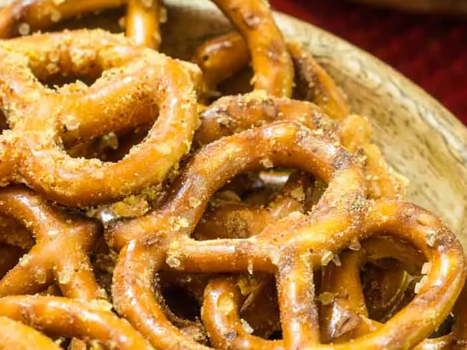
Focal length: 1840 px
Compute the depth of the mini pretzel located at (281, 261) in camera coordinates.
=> 241 millimetres
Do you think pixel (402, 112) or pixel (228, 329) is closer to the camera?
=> pixel (228, 329)
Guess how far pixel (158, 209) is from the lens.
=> 250 millimetres
